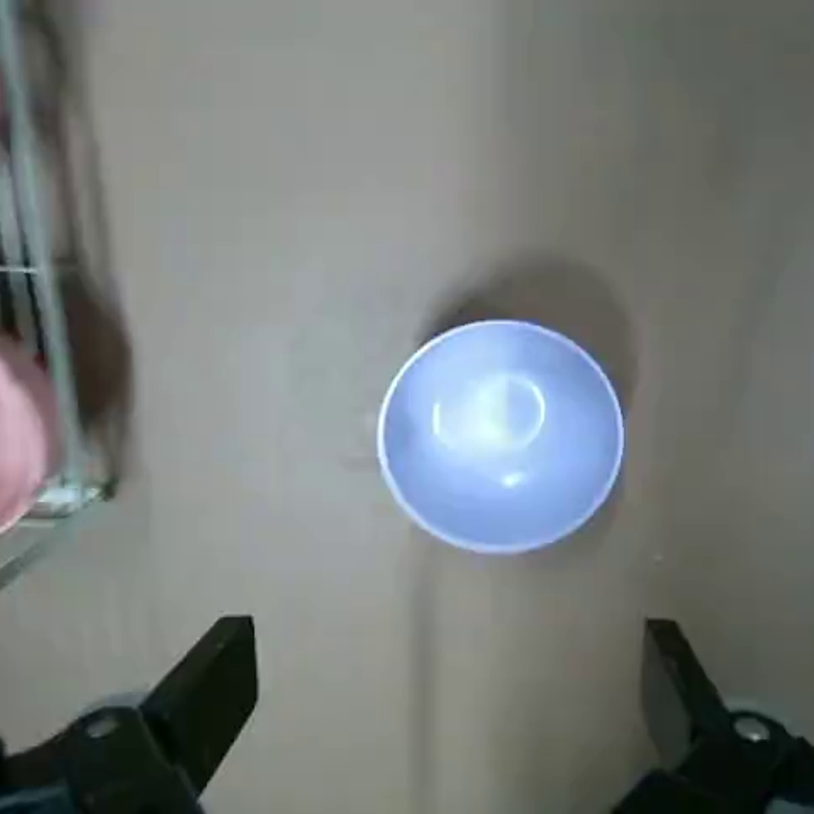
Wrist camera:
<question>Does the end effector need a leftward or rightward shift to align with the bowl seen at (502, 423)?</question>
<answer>Looks like right.</answer>
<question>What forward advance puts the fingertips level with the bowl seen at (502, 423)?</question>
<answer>Estimated 25.4cm.</answer>
